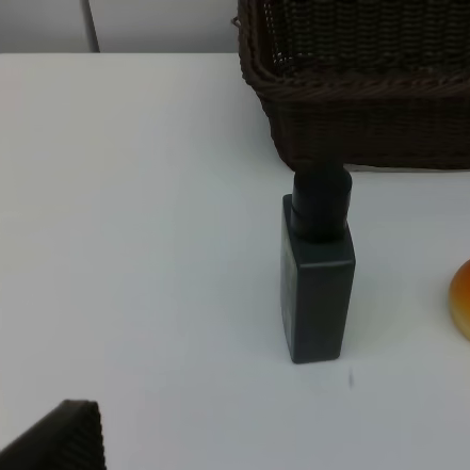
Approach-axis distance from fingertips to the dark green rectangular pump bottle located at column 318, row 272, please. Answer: 0.211 m
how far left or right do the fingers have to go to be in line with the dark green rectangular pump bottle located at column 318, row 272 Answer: 0.018 m to the right
